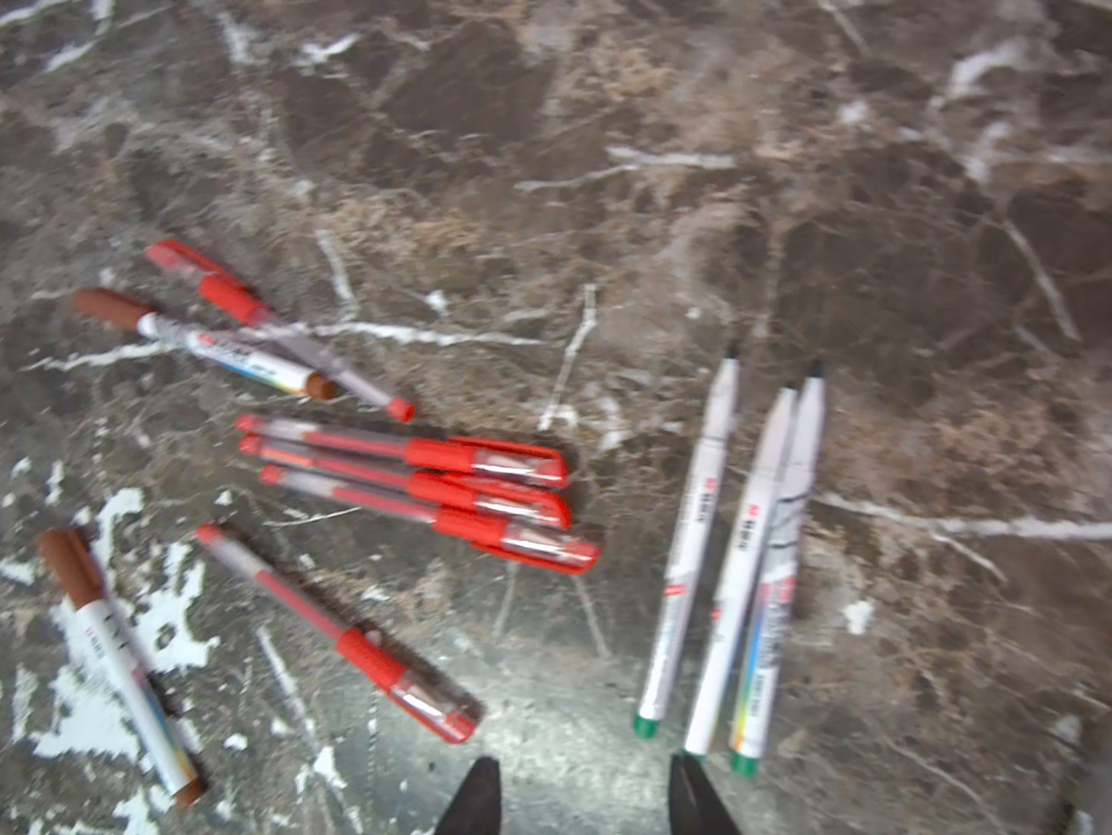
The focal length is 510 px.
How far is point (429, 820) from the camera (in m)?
0.210
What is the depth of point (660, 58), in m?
0.189
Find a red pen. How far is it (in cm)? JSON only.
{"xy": [421, 701], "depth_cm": 20.2}
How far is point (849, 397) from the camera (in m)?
0.174
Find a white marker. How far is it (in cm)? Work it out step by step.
Position in the image: (707, 462)
Edges: (644, 737), (733, 356)
Size in the image = sqrt((733 - 644)**2 + (737 - 356)**2) = 391 px
True size ~ 13.0 cm
Depth = focal length * true size / size in the image = 510 * 13.0 / 391 = 17.0 cm
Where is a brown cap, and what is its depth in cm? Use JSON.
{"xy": [95, 303], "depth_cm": 23.7}
